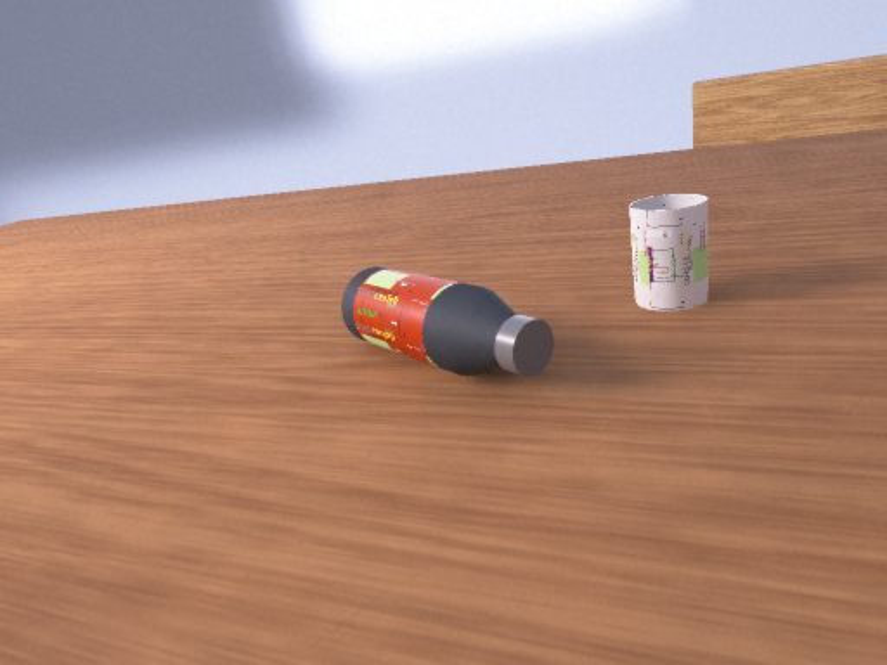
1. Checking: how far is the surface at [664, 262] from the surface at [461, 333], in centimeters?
Approximately 15.0 centimeters
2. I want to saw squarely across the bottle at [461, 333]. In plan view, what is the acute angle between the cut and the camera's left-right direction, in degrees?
Approximately 36°
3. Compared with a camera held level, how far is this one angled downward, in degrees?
Approximately 21°
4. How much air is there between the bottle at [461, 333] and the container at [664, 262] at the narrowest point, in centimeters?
Approximately 10.5 centimeters
